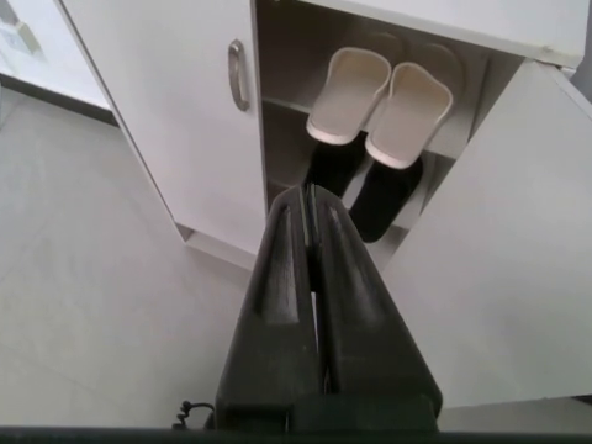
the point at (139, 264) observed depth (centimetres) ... 118.0
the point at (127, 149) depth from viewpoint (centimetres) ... 133.4
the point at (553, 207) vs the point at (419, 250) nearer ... point at (553, 207)
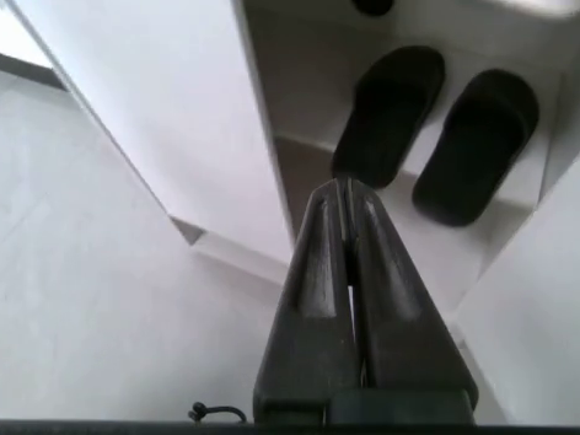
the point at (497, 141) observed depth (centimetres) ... 46.0
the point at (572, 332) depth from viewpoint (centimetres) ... 36.0
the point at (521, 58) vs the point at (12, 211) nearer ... point at (521, 58)
